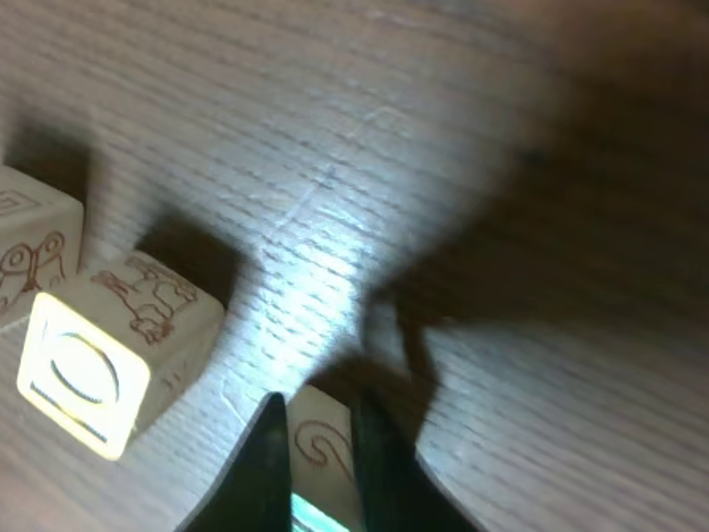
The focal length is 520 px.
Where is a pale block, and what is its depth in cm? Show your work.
Position in the image: (125, 326)
Edge pixels: (54, 421), (167, 270)
Apparent size = √((167 - 54)² + (421 - 270)²) = 189 px
Real size ≈ 4.1 cm
Depth = focal length · real size / apparent size = 520 · 4.1 / 189 = 11.3 cm
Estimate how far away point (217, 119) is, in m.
0.112
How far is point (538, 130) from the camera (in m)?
0.091
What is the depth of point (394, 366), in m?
0.113
